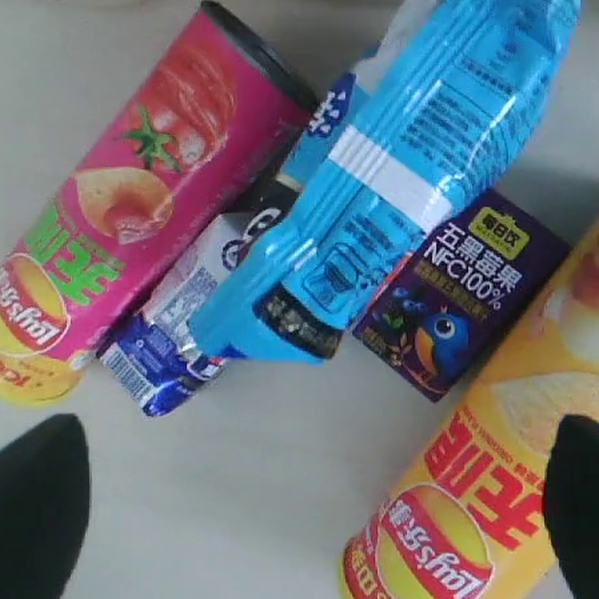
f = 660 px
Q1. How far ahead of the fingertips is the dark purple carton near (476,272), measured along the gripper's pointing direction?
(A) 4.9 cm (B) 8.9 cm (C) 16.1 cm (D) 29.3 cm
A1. (C)

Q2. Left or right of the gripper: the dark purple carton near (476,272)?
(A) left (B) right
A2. (B)

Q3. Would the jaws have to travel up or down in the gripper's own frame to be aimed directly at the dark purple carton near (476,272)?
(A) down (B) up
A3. (A)

